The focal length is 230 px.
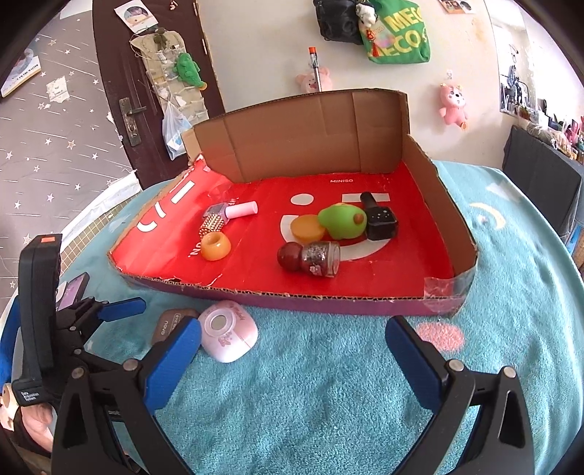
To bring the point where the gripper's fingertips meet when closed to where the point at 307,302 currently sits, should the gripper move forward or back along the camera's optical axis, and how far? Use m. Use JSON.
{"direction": "forward", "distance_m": 0.020}

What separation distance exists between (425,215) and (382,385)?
165 mm

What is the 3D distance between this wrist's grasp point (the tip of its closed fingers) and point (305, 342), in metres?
0.044

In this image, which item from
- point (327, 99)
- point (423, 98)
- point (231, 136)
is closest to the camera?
point (327, 99)

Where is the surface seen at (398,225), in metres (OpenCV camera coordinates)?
(0.117, -0.031, 0.226)

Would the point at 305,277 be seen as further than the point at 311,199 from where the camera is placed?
No

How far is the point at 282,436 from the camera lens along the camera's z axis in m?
0.109

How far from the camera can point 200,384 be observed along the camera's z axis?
0.144 meters

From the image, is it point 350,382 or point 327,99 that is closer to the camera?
point 350,382

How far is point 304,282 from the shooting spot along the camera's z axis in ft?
0.653

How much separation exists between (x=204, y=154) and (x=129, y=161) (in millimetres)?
696

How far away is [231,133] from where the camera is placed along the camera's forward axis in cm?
33.3

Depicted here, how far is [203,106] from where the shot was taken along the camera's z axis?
1.050 metres

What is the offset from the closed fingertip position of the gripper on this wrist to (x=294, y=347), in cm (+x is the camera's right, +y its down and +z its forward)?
(0.0, 3.4, 2.8)

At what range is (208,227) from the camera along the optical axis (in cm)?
26.5

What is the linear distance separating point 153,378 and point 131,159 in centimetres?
110.7

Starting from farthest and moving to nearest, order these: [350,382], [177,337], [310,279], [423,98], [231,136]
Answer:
[423,98] > [231,136] > [310,279] > [350,382] > [177,337]

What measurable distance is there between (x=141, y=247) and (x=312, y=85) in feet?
3.769

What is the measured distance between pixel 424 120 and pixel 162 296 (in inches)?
53.11

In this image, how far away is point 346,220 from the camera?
0.653 ft

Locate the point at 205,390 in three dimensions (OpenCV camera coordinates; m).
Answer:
(-0.067, 0.105, 0.140)

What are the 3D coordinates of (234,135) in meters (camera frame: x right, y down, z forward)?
(-0.098, -0.202, 0.335)

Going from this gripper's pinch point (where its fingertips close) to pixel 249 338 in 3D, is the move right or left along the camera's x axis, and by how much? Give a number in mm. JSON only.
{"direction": "left", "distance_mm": 33}

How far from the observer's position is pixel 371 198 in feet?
0.821

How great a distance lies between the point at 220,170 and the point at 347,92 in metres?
0.264

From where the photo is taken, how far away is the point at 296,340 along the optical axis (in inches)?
6.37

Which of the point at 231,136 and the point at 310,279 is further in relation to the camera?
the point at 231,136
